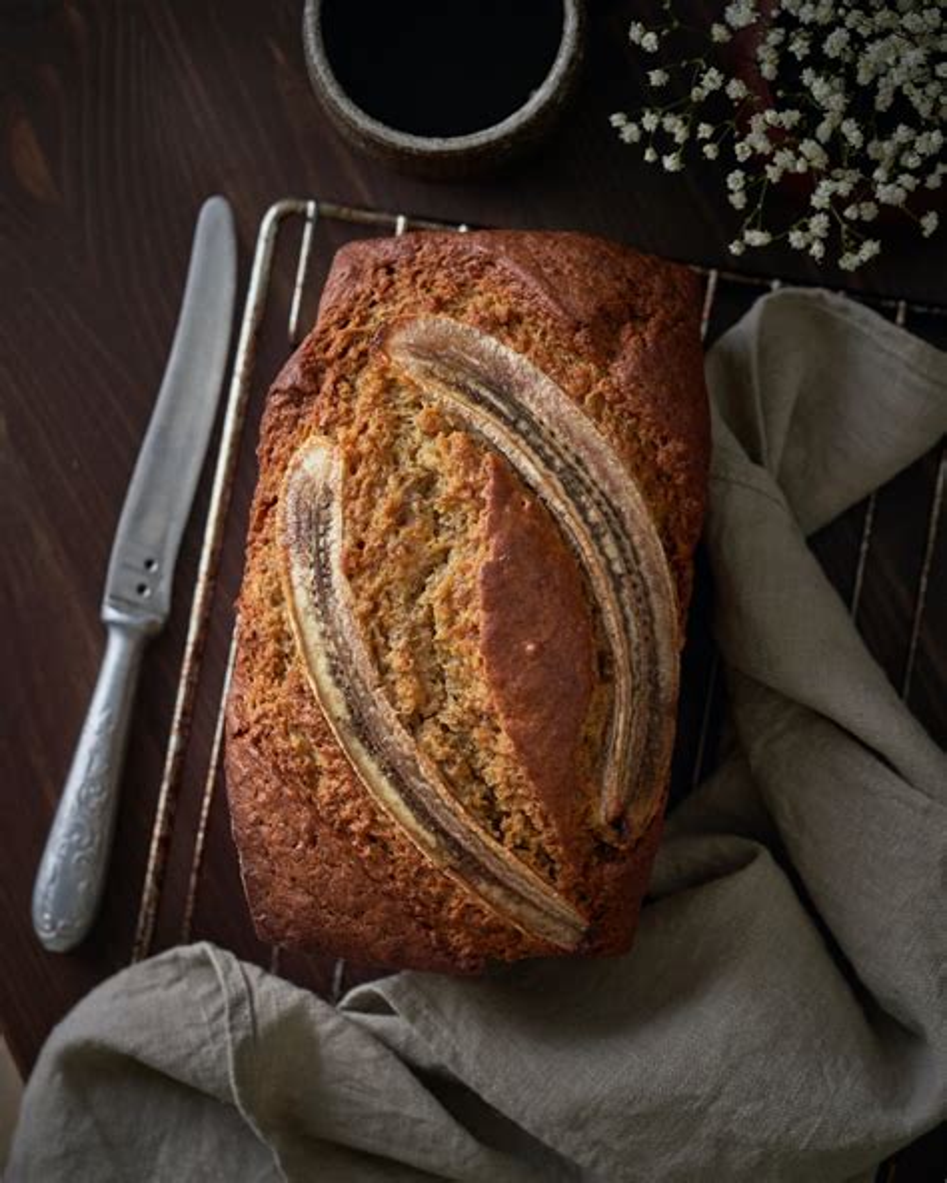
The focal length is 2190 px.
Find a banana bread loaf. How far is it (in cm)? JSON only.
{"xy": [466, 604], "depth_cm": 61.3}
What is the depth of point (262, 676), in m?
0.638
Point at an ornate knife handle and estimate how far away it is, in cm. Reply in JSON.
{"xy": [88, 798], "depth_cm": 71.9}
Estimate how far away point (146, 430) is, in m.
0.734
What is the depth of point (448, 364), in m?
0.626
